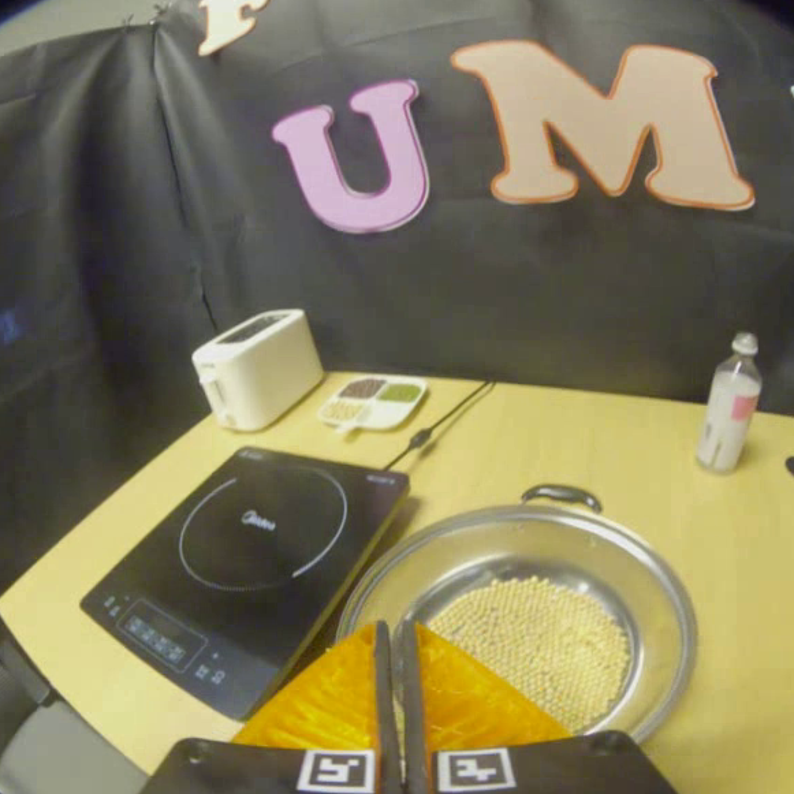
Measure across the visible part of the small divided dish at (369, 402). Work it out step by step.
Actual size ~ 16.6 cm
Edges: (325, 403), (420, 403)
Size in the image = 420 - 325 = 95 px
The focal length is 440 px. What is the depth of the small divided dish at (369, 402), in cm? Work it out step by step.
Depth = focal length * actual size / size in the image = 440 * 16.6 / 95 = 76.9 cm
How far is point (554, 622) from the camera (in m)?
0.345
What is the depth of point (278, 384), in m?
0.730
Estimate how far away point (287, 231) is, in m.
0.722
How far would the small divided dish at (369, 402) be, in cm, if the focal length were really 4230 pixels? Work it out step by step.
Depth = focal length * actual size / size in the image = 4230 * 16.6 / 95 = 739.1 cm
